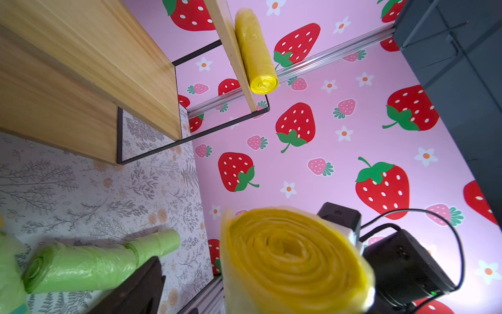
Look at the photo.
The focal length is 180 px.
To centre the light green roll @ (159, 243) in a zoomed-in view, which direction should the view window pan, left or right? Left
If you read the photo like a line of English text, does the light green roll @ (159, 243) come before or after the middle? Before
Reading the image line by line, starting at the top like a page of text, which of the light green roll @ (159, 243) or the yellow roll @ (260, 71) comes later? The light green roll
